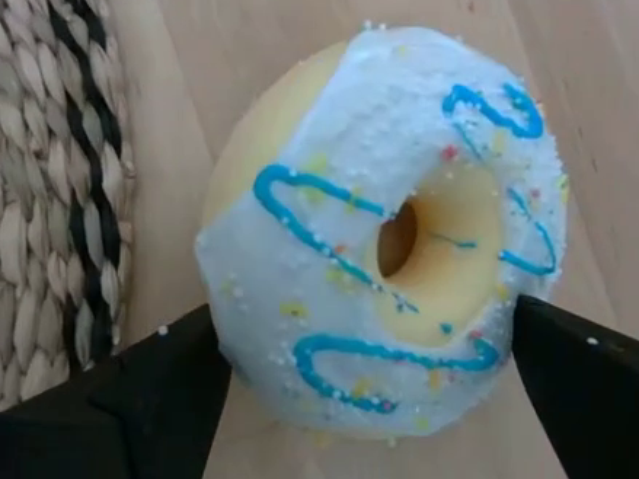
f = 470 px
| point (262, 24) camera range (mm) | 115 |
| point (262, 24) / point (628, 402) distance (mm) | 108 |
| camera-to-point (411, 363) distance (mm) | 84 |
| camera range to point (251, 211) (mm) | 76 |
| depth excess of point (80, 283) over point (265, 353) (mm) | 21 |
| viewer distance to point (628, 402) (mm) | 69 |
| depth to point (111, 156) (mm) | 104 |
